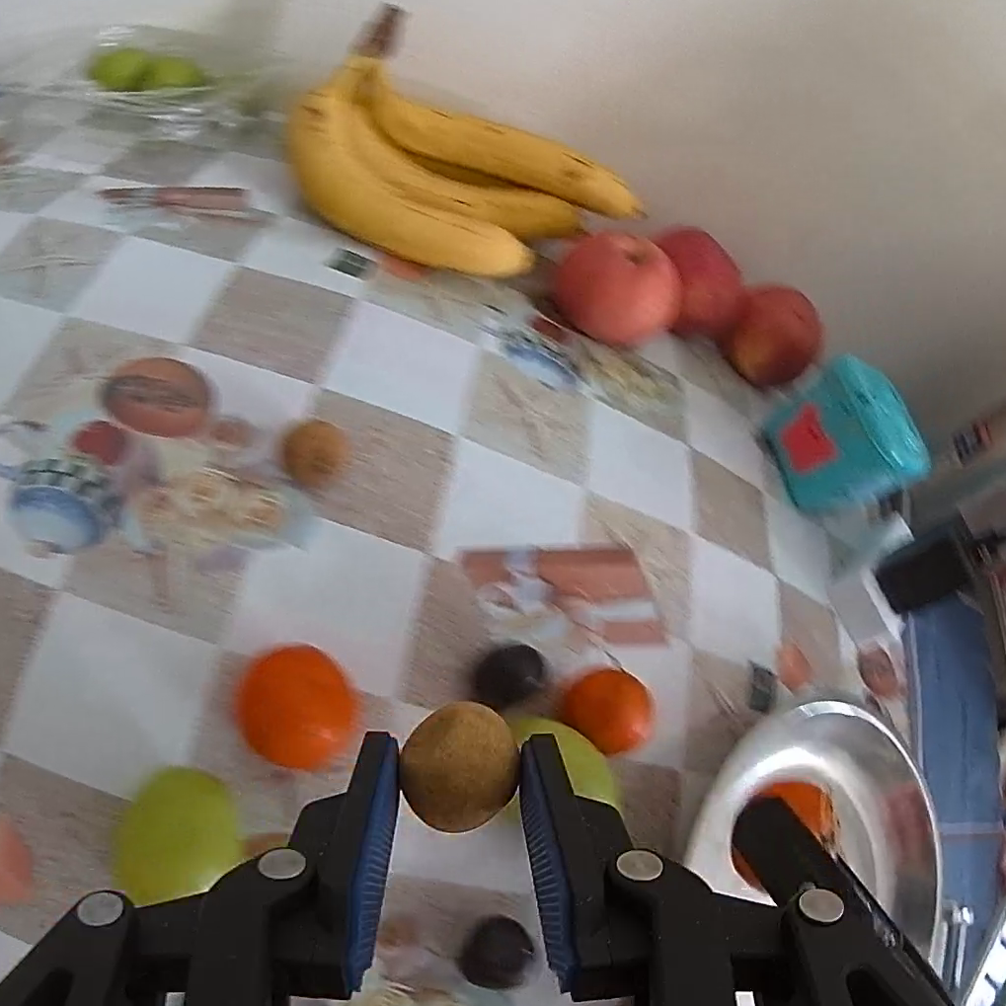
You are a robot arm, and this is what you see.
[request] A tight bounding box around the small green fruit at (x=175, y=841) must grow to also include the small round brown fruit at (x=460, y=756). Which side edge has to be pushed outward, the right or left one?
(A) left (B) right
[reply] B
[request] If this photo were rotated 90 degrees clockwise, would the small round brown fruit at (x=460, y=756) be above or below the small green fruit at (x=175, y=841)?
(A) above (B) below
[reply] B
